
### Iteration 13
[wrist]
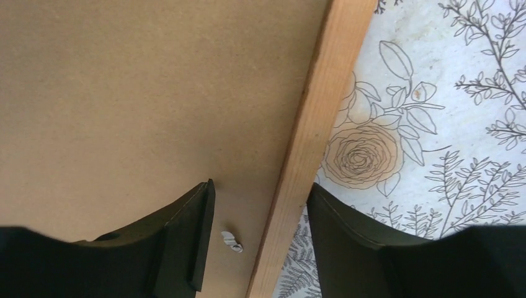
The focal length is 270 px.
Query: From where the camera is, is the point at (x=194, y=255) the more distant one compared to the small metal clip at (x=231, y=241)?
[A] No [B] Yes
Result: A

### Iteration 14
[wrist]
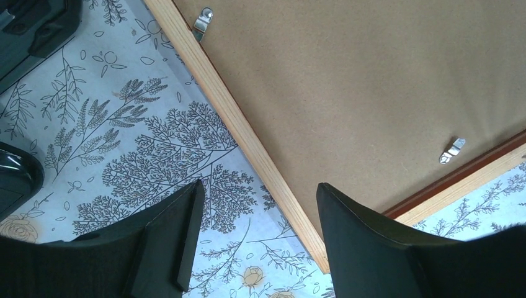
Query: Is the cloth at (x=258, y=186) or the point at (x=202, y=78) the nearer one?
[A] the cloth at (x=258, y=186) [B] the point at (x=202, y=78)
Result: B
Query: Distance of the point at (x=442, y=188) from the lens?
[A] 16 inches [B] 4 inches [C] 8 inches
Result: C

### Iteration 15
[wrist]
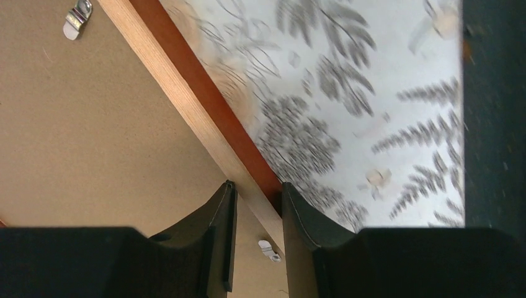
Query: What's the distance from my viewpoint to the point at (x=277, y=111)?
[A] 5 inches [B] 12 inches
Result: A
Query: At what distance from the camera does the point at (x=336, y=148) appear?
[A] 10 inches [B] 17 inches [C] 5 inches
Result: C
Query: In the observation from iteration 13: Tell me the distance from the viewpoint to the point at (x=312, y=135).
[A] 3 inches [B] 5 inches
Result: B

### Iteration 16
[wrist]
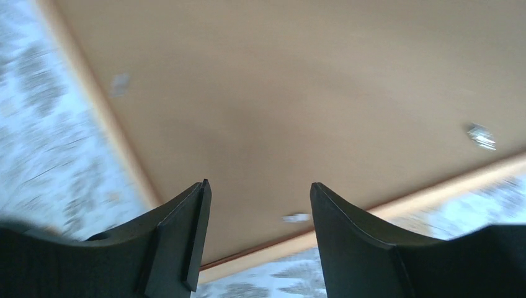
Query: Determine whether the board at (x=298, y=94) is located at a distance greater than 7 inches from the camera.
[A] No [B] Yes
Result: B
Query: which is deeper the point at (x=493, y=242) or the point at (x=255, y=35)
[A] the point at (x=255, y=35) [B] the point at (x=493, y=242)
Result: A
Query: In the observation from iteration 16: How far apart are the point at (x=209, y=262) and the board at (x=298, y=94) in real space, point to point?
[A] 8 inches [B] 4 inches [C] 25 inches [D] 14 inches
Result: A
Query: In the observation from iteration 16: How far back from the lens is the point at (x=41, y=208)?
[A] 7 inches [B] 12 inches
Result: B
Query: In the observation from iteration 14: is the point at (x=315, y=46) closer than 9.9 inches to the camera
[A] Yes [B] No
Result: A
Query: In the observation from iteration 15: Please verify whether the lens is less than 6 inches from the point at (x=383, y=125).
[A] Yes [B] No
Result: A
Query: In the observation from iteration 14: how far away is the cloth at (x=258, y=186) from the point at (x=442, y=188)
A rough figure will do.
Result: 6 inches
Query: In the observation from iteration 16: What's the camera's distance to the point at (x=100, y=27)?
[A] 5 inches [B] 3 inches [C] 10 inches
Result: C
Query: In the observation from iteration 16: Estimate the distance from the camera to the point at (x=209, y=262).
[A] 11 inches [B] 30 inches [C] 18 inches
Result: A
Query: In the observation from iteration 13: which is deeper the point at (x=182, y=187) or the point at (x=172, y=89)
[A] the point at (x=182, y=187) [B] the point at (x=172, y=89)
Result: A
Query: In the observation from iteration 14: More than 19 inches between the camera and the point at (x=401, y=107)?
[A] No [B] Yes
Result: A
